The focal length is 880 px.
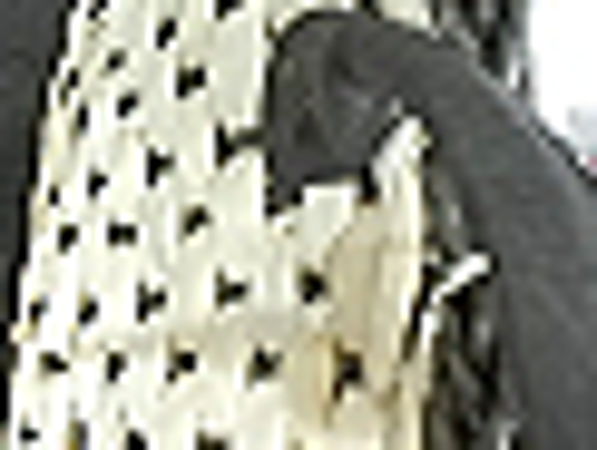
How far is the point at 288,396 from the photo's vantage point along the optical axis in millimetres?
141

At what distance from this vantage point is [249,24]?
18.1 centimetres

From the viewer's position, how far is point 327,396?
13.2 centimetres

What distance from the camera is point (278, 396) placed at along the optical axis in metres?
0.144

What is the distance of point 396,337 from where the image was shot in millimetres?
122

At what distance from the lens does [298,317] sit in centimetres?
14.3

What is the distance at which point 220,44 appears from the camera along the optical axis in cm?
19.0
